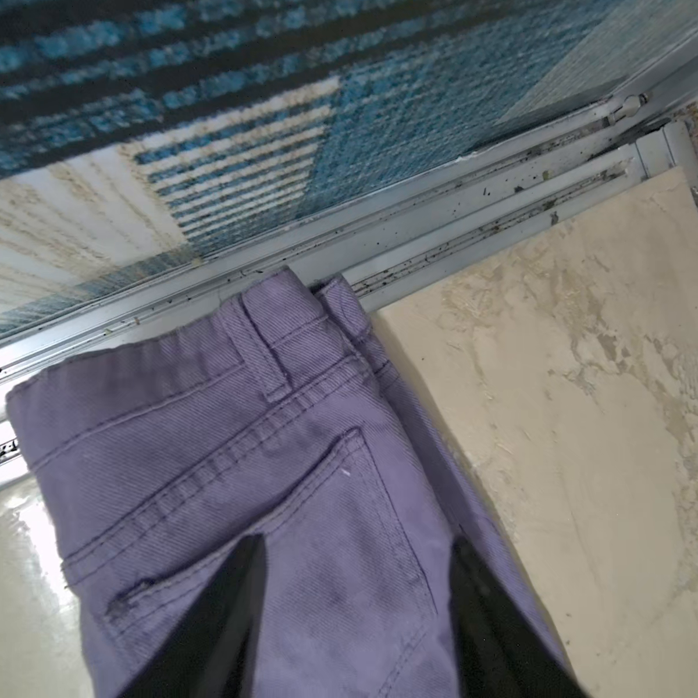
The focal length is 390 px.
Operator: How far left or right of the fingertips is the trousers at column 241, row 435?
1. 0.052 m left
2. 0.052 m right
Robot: 1
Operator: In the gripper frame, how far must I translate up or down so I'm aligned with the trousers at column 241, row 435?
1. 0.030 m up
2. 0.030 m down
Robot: 2
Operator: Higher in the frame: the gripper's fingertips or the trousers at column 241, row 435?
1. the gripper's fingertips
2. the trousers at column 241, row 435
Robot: 2
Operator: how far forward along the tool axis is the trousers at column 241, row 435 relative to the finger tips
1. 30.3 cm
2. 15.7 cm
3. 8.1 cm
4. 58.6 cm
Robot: 3
